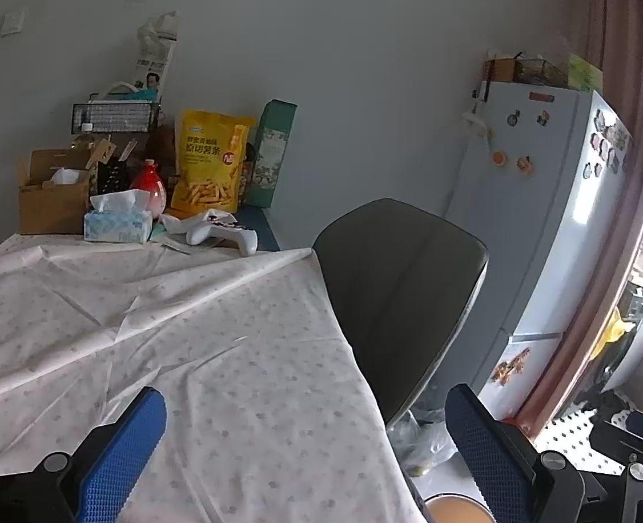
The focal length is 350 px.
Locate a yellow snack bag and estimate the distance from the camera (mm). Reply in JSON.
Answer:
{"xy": [209, 164], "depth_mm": 894}

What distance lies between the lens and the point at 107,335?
37.6cm

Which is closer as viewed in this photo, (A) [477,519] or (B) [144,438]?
(B) [144,438]

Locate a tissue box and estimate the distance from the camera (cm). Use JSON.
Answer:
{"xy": [118, 220], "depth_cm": 62.0}

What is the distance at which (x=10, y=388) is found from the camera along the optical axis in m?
0.25

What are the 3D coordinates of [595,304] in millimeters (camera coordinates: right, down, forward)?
(1118, 143, 1102)

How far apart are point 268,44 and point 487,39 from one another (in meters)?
0.91

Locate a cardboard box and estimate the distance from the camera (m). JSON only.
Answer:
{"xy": [52, 196], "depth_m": 0.572}

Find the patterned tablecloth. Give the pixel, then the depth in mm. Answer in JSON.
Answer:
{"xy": [188, 336], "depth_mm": 439}

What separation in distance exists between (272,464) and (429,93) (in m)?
1.31

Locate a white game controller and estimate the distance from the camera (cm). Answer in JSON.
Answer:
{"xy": [217, 233], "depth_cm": 73.0}

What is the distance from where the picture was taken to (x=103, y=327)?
392 millimetres

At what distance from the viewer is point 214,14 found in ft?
2.95

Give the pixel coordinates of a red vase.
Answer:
[149,187]

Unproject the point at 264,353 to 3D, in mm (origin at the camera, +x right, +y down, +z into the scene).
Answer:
(-75, 121, 448)

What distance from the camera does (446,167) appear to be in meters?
1.33

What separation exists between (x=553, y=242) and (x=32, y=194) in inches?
54.52

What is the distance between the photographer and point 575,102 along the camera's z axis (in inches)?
32.06

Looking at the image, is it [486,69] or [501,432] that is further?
[486,69]

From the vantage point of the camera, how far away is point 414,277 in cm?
79.6

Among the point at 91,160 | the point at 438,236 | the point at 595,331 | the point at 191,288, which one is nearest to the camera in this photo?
the point at 191,288

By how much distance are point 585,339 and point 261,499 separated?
56.93 inches

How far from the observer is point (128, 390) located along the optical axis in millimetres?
321
